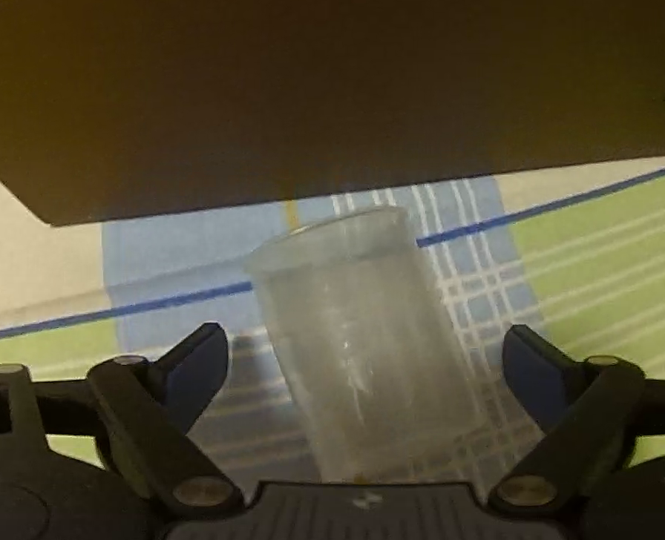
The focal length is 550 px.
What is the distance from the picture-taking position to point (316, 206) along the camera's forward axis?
0.615 ft

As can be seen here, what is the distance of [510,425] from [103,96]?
5.86 inches

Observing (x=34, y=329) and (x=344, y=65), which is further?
(x=34, y=329)

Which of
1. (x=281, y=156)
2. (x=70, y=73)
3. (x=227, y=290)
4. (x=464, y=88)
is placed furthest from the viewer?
(x=227, y=290)

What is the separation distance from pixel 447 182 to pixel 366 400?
0.081 m

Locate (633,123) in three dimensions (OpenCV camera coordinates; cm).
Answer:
(10.1, -4.7, 16.2)

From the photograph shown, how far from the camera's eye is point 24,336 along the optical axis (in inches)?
6.81

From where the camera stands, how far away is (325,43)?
0.111m

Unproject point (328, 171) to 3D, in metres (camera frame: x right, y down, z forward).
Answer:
(-0.001, -0.031, 0.171)

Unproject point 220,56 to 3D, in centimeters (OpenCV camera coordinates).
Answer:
(-2.5, -4.5, 11.2)

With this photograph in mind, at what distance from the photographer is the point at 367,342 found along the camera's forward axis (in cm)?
16.9

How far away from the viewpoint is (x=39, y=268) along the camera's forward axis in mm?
180

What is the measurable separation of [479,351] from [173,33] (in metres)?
0.130

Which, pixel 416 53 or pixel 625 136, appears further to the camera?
pixel 625 136

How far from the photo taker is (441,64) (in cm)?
12.3

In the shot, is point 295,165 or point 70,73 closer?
point 70,73

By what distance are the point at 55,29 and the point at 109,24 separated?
0.012m

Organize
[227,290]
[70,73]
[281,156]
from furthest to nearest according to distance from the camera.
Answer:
[227,290] → [281,156] → [70,73]

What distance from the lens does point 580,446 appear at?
72 millimetres

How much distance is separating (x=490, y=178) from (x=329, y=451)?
0.108m

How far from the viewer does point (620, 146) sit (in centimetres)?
17.9

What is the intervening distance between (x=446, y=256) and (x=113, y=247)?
11.4cm

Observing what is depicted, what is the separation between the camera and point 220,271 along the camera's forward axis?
0.181 metres
